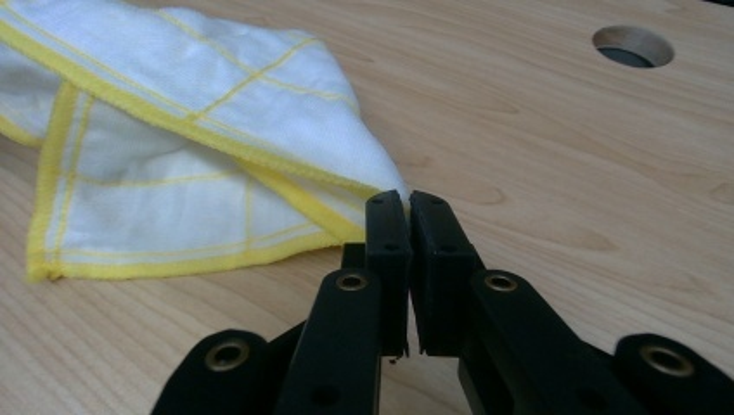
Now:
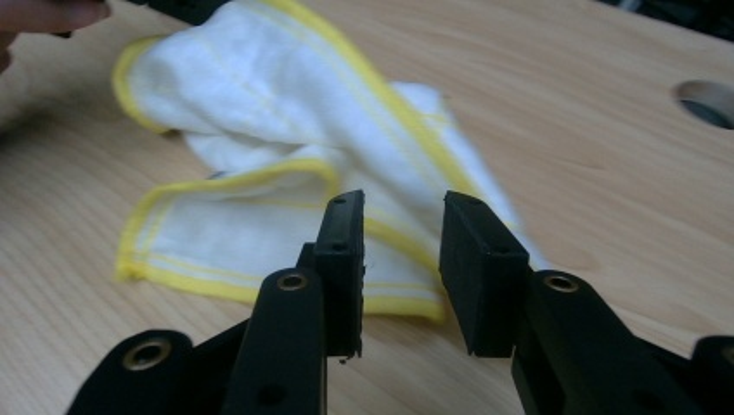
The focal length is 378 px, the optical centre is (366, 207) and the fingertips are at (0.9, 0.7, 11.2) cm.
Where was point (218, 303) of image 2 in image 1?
[142, 284]
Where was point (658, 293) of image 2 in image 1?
[563, 218]
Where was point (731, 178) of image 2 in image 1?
[642, 112]
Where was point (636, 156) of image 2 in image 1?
[552, 99]
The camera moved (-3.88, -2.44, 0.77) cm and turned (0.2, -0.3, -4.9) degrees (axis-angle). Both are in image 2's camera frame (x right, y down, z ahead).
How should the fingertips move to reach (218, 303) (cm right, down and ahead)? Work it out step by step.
Same point in image 1: (142, 284)
Lens distortion: small
With the camera's turn undone = (142, 284) rotated by (-0.2, 0.3, 4.9) degrees = (139, 266)
Disparity in x = 139 - 218 = -79 px
Pixels from centre = 139 - 366 = -227 px
Depth = (focal length * move right - pixels from centre * move ahead) / disparity = (378 * (-3.88) - (-227) * 0.77) / (-79) = (-1466.64 - (-174.79)) / (-79) = -1291.85 / (-79) = 16.4 cm
Right of the camera = (x - centre x) * depth / focal length = (218 - 366) * 16.4 / 378 = -6.4 cm
Down from the camera = (y - centre y) * depth / focal length = (303 - 207) * 16.4 / 378 = 4.2 cm
Offset = (right, down, depth) - fingertips = (-6.4, 4.2, 16.4) - (0.9, 0.7, 11.2) = (-7.3, 3.5, 5.2) cm
Between the fingers? no
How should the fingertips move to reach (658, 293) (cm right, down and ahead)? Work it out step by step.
Same point in image 1: (563, 218)
Lens distortion: small
With the camera's turn undone = (563, 218) rotated by (-0.2, 0.3, 4.9) degrees = (564, 236)
Disparity in x = 564 - 658 = -94 px
Pixels from centre = 564 - 366 = 198 px
Depth = (focal length * move right - pixels from centre * move ahead) / disparity = (378 * (-3.88) - 198 * 0.77) / (-94) = (-1466.64 - 152.46) / (-94) = -1619.1 / (-94) = 17.2 cm
Right of the camera ~ 13.5 cm
Down from the camera ~ 4.0 cm
Offset = (right, down, depth) - fingertips = (13.5, 4.0, 17.2) - (0.9, 0.7, 11.2) = (12.6, 3.3, 6.0) cm
Between the fingers? no
